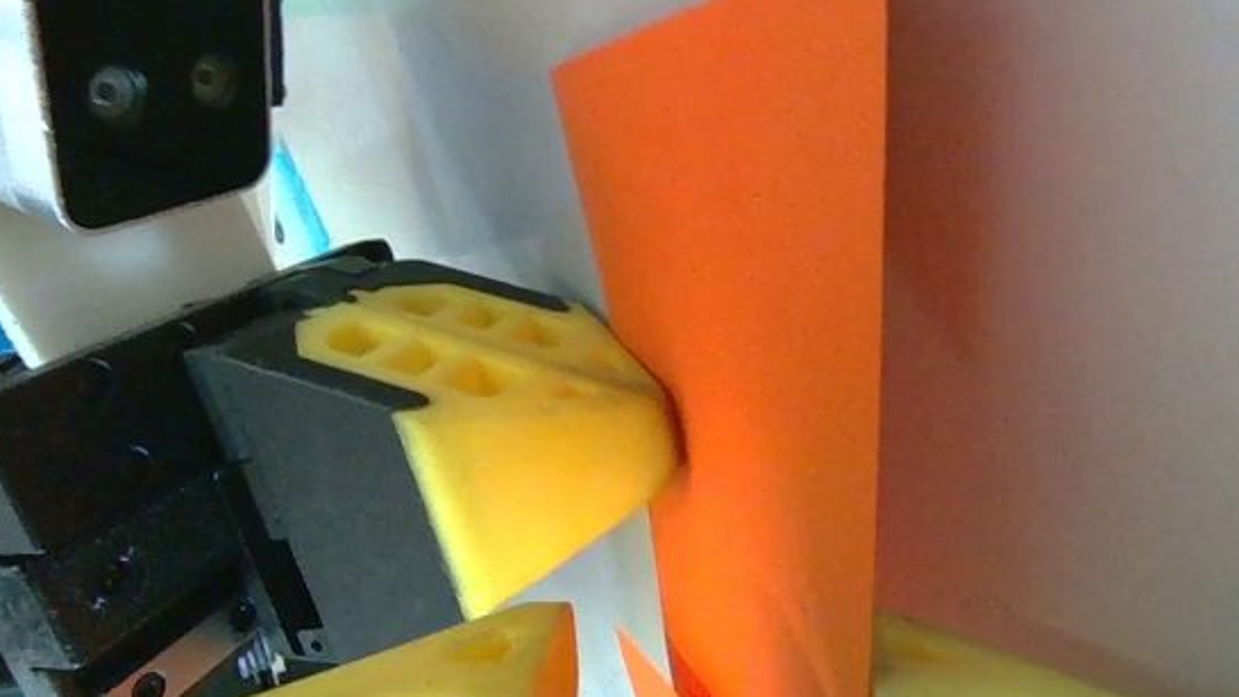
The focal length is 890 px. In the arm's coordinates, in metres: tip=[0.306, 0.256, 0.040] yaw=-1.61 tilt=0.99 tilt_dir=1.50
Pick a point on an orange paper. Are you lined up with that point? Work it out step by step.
Orange paper: pixel (725, 130)
Where the gripper would land, going straight down: (902, 546)
Gap right in the image ≈ -0.029 m
Gap up in the image ≈ 0.046 m
Image right, in the arm's axes = (cos(yaw), sin(yaw)) = (cos(-1.61), sin(-1.61)) = (-0.039, -0.999)
Image up, in the arm's axes = (-sin(yaw), cos(yaw)) = (0.999, -0.039)
Move = gap right × image right + gap up × image up = -0.029 × (-0.039, -0.999) + 0.046 × (0.999, -0.039) = (0.047, 0.027) m
Target = tip + move = (0.306, 0.256) + (0.047, 0.027) = (0.353, 0.283) m
Distance to move = √(0.047² + 0.027²) = 0.054 m
Lined up (within 0.02 m)? 0.054 ≥ 0.02, so no
